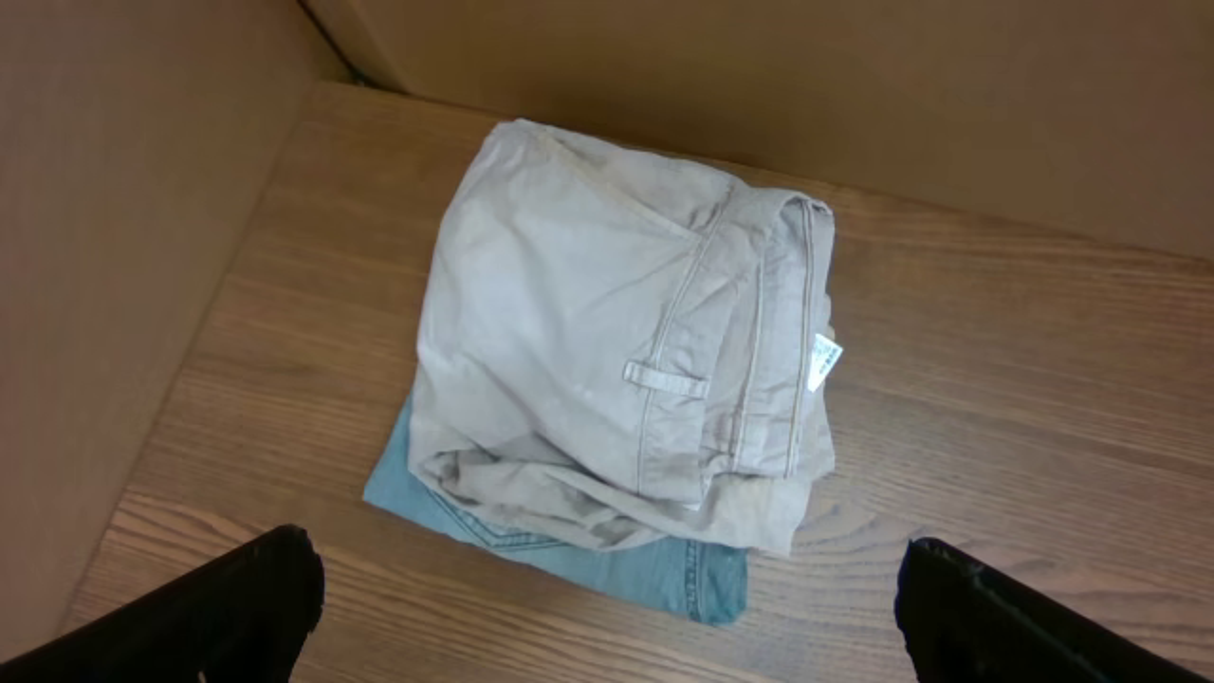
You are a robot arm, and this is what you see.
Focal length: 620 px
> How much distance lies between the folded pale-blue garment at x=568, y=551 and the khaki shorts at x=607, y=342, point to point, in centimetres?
13.7 centimetres
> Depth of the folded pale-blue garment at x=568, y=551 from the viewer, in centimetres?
39.8 centimetres
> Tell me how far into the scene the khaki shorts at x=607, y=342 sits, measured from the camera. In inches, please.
15.8 inches
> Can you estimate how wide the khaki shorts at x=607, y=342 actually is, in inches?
11.0 inches
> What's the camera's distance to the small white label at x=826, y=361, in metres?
0.420 metres
